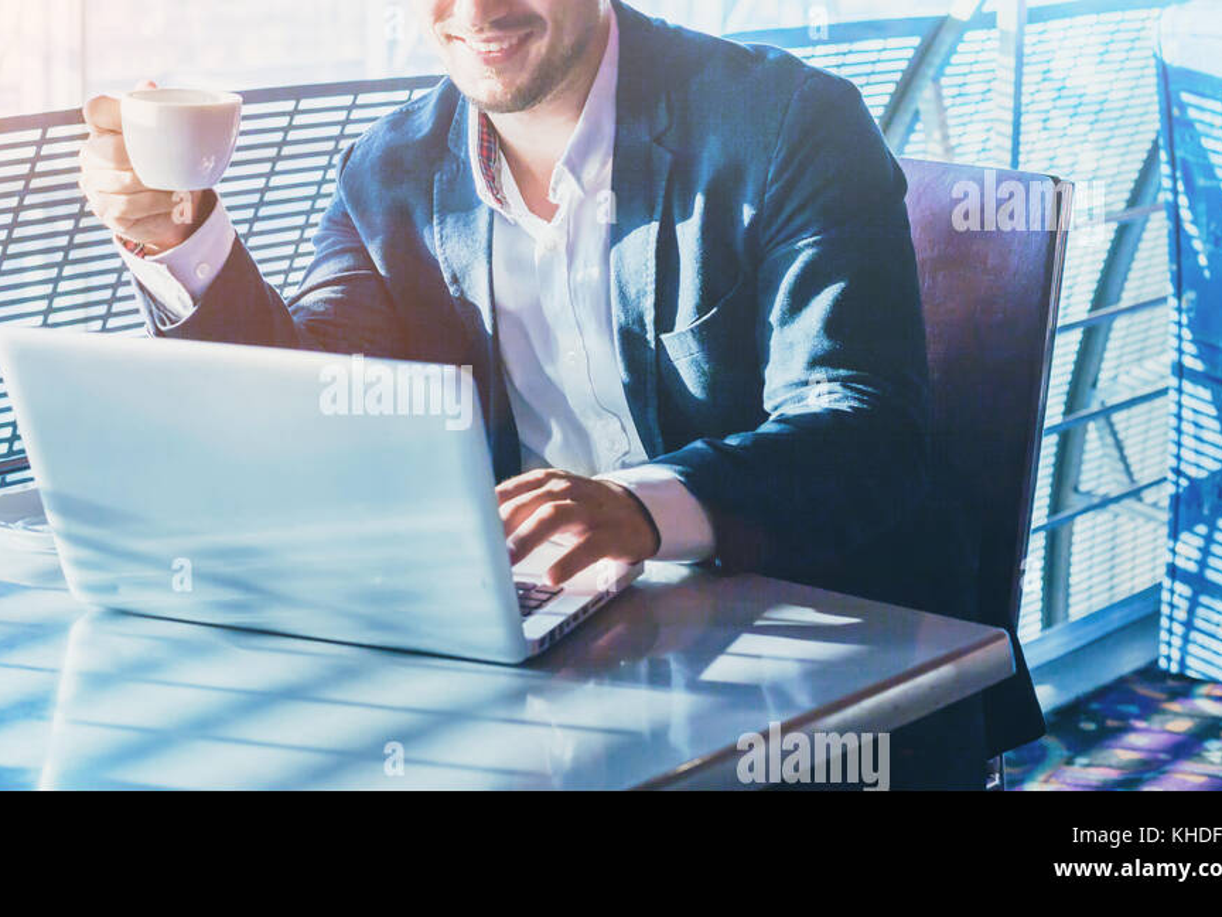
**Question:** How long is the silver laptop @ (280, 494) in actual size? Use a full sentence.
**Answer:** Measured along its longest side, the silver laptop @ (280, 494) is about 0.42 m.

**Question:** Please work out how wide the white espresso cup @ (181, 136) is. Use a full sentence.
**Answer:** The width across the white espresso cup @ (181, 136) works out to 0.07 m.

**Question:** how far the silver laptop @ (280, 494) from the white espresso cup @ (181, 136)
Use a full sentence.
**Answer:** A straight line from the silver laptop @ (280, 494) to the white espresso cup @ (181, 136) would be 0.33 m long.

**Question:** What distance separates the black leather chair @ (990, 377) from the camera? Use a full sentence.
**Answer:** Along the camera's viewing axis, the black leather chair @ (990, 377) is 2.30 m out.

